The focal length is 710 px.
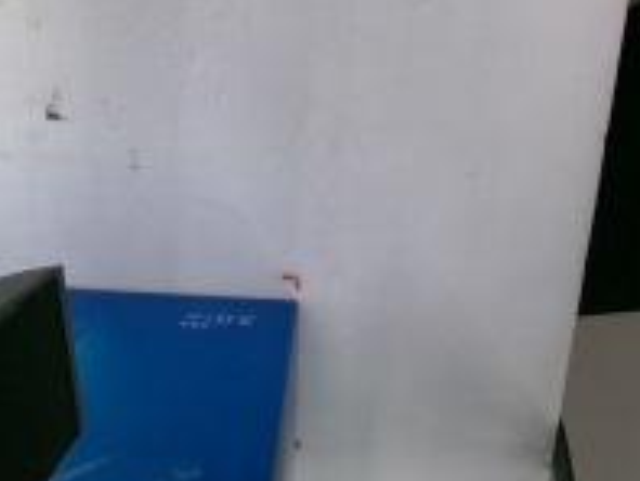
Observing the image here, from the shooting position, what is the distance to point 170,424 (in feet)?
0.796

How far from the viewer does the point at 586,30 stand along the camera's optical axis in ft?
1.026

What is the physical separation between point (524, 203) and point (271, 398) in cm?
15.8

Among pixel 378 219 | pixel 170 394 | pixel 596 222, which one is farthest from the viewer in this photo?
pixel 596 222

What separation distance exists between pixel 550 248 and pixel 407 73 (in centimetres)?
11.0

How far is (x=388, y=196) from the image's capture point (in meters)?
0.335

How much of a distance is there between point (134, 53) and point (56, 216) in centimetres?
8.6

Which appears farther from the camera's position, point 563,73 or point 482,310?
point 482,310

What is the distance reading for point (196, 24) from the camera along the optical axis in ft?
1.033

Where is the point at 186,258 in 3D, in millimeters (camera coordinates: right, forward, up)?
(-64, 345, -9)

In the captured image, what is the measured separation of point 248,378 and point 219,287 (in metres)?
0.083

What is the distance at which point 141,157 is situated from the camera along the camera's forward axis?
332mm

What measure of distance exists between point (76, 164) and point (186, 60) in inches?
2.82

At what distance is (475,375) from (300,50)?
0.184 meters

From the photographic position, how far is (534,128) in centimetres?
32.6

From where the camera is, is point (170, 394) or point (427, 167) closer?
point (170, 394)

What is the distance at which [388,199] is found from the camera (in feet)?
1.103

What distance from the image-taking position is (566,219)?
33.7cm

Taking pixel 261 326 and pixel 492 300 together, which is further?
pixel 492 300

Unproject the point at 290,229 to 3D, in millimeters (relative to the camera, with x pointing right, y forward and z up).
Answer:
(-14, 340, 5)

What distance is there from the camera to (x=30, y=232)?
13.47 inches

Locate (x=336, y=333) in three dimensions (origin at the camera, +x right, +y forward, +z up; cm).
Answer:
(0.9, 35.6, -4.7)

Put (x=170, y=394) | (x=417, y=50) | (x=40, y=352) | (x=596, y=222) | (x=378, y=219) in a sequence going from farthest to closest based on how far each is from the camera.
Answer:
(x=596, y=222), (x=378, y=219), (x=417, y=50), (x=170, y=394), (x=40, y=352)
